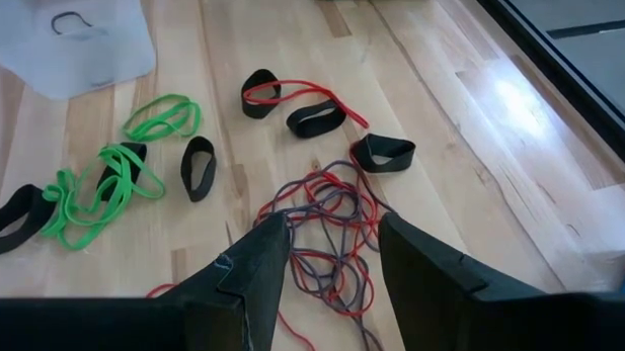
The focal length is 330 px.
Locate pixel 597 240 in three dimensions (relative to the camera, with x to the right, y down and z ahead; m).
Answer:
(0.226, 0.051, 0.262)

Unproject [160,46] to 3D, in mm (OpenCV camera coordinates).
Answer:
(-169, -144, 361)

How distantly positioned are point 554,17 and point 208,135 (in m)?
2.205

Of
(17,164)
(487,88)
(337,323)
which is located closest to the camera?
(337,323)

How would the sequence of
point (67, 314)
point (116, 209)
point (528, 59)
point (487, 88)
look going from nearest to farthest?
point (67, 314) → point (116, 209) → point (487, 88) → point (528, 59)

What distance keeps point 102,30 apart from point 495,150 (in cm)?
36.8

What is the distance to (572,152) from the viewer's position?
306mm

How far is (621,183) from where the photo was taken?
0.952 ft

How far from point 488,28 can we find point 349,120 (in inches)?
9.12

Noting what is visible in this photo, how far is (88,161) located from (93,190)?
0.032 meters

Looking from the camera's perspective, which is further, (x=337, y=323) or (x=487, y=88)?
(x=487, y=88)

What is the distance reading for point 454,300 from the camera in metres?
0.064

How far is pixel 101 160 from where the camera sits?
0.282m

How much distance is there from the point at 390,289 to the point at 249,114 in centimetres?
24.8

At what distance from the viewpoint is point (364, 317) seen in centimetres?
22.6

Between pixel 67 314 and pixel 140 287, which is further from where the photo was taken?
pixel 140 287

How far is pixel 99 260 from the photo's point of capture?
0.782 ft

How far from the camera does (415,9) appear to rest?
0.411 meters

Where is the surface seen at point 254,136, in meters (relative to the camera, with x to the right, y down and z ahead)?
(-0.053, -0.036, 0.302)

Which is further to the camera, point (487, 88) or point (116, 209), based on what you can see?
point (487, 88)

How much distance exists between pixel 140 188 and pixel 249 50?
19.4 cm

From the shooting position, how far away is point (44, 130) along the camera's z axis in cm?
29.5

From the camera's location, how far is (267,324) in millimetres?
78
